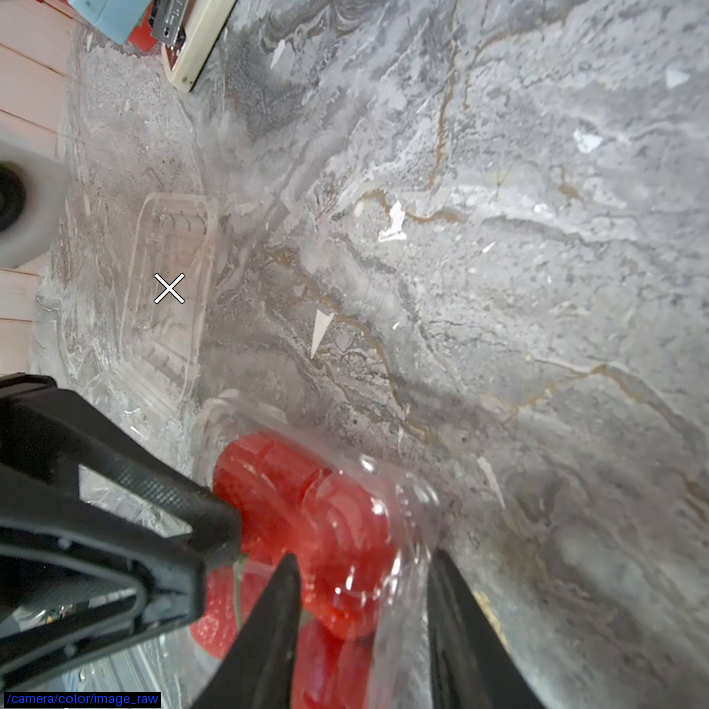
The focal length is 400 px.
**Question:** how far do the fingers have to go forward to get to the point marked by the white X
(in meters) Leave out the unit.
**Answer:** 0.183

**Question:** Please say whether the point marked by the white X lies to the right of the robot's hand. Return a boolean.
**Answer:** false

